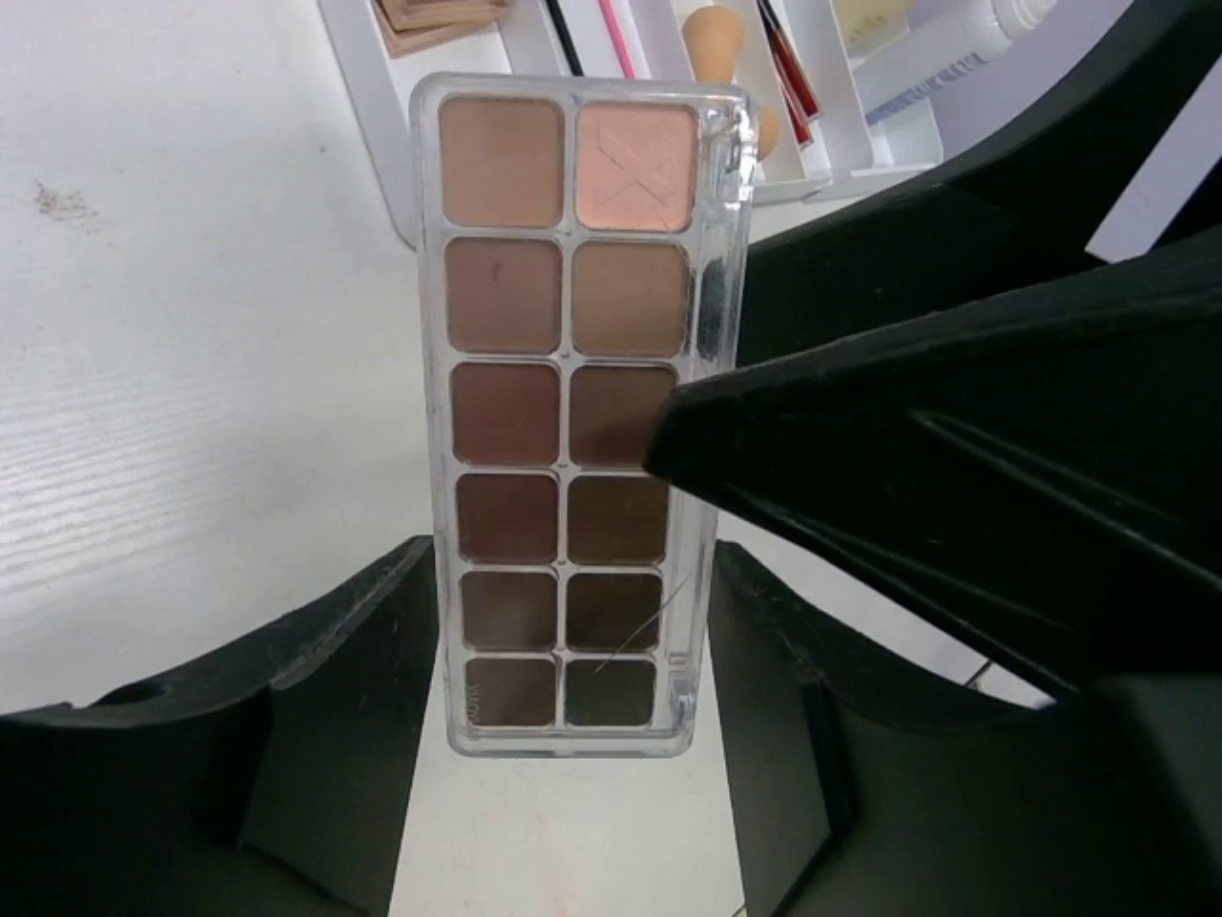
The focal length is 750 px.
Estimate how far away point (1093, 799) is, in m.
0.038
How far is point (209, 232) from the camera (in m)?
0.302
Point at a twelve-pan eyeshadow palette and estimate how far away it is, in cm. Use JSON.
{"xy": [562, 362], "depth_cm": 12.2}
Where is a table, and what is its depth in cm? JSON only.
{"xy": [191, 421], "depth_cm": 29.1}
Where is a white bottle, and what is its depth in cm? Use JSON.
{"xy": [940, 52], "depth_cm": 49.0}
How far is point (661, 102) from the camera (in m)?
0.109
